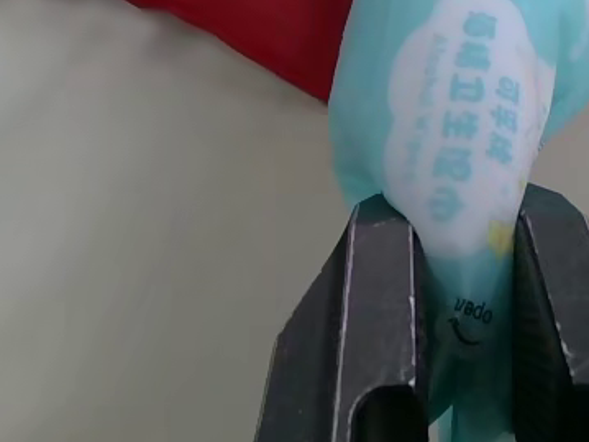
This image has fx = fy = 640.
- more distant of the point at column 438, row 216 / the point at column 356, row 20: The point at column 356, row 20
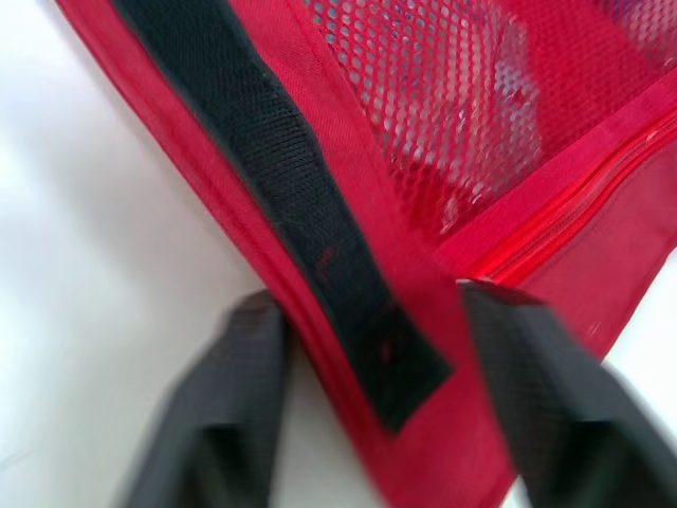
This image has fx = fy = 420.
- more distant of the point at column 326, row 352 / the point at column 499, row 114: The point at column 499, row 114
